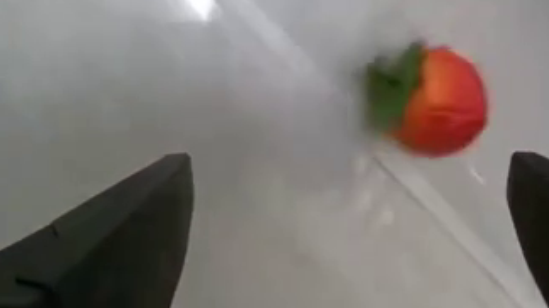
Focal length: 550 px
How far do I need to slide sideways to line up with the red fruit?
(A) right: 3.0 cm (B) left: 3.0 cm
A
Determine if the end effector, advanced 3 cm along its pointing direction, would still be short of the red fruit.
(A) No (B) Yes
B
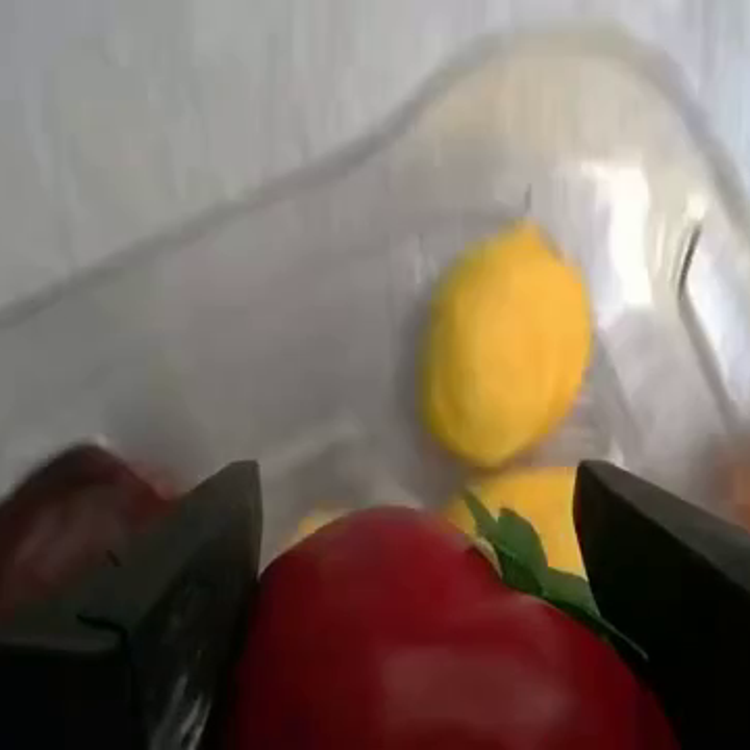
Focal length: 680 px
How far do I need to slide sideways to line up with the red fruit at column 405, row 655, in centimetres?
left: 0.5 cm
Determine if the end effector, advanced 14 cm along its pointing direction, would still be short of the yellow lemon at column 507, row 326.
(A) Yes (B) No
B
